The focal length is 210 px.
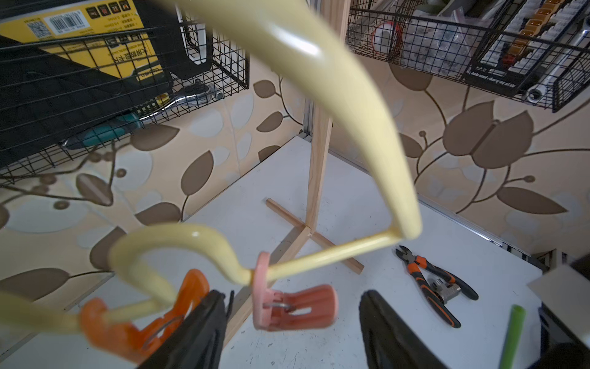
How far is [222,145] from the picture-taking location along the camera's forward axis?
52.3 cm

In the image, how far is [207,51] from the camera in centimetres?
28.6

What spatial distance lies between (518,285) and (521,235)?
0.158m

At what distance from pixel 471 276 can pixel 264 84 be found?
63.7 cm

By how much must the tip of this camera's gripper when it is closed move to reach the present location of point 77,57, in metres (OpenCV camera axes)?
(-0.160, -0.138, 0.056)

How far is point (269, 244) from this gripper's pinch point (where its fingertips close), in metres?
0.395

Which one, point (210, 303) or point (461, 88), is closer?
point (210, 303)

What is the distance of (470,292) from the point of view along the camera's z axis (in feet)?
1.329

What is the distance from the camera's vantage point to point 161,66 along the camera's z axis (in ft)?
0.640

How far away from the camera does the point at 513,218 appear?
0.512 meters

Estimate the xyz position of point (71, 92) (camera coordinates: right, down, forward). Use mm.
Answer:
(-173, -67, 159)

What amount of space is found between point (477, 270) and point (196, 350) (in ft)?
1.930

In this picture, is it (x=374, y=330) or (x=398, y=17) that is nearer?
(x=374, y=330)

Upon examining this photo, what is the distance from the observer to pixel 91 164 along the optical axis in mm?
335

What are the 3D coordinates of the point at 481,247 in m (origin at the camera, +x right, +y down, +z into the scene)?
(0.439, 0.140, 0.481)

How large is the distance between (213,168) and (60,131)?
0.368 m

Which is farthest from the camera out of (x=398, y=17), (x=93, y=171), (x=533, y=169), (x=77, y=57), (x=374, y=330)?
(x=533, y=169)

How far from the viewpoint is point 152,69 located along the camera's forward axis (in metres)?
0.191

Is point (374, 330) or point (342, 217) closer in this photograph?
point (374, 330)

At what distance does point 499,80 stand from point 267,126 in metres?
0.499

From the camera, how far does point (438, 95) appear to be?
0.487 meters

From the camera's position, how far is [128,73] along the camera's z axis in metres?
0.180

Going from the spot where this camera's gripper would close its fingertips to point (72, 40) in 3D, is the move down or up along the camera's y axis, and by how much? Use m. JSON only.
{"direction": "up", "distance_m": 0.144}

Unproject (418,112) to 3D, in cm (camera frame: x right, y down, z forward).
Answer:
(32.1, -17.5, 53.4)

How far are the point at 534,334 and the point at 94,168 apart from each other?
2.708 feet

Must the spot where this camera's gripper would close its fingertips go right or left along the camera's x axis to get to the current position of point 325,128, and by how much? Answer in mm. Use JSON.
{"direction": "right", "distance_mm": 42}

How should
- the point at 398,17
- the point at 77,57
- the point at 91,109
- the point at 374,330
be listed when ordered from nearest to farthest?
the point at 374,330 → the point at 77,57 → the point at 91,109 → the point at 398,17
